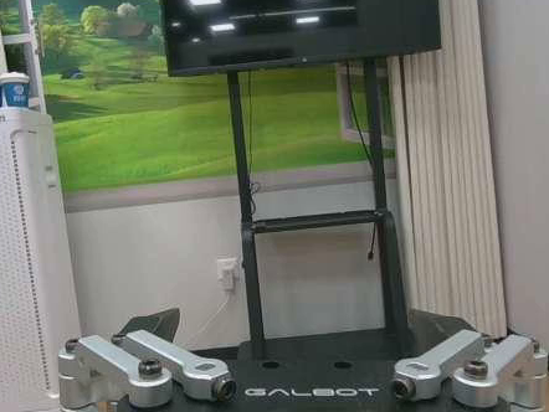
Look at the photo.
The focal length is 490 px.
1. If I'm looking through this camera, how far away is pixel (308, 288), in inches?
about 80.1 in
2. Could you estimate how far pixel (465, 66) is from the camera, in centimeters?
about 182.3 cm
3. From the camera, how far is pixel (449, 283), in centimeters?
about 190.4 cm
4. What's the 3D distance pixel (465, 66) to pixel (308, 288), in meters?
about 1.063 m
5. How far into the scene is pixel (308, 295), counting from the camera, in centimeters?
about 203.9 cm
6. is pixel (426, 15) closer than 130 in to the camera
yes
